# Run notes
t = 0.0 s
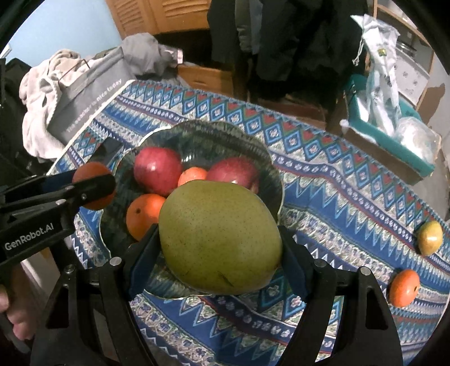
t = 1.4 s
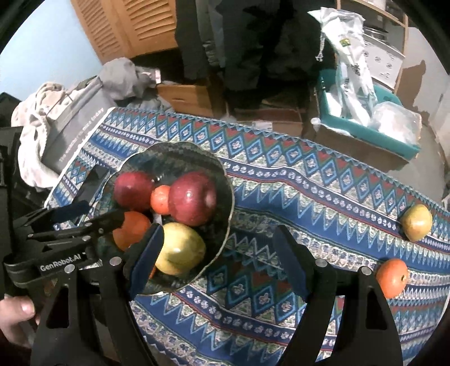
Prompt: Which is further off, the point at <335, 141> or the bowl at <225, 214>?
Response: That would be the point at <335, 141>.

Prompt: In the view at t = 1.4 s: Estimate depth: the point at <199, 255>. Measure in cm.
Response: Looks like 18.6 cm.

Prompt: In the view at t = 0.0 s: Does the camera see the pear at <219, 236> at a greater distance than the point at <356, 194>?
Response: no

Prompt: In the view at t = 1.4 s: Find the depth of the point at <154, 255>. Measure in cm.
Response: It's about 9.2 cm away.

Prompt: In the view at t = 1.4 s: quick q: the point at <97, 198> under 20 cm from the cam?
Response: no

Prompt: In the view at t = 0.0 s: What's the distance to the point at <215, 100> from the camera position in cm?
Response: It's roughly 30.9 cm from the lens.

